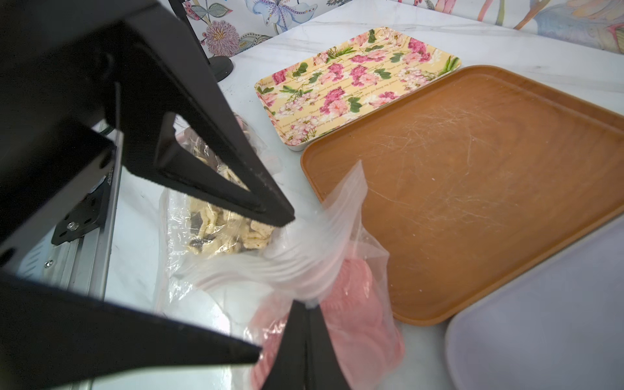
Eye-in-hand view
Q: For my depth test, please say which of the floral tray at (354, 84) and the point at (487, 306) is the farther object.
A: The floral tray at (354, 84), by depth.
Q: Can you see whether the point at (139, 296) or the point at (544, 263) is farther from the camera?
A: The point at (139, 296).
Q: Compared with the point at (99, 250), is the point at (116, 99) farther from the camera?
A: no
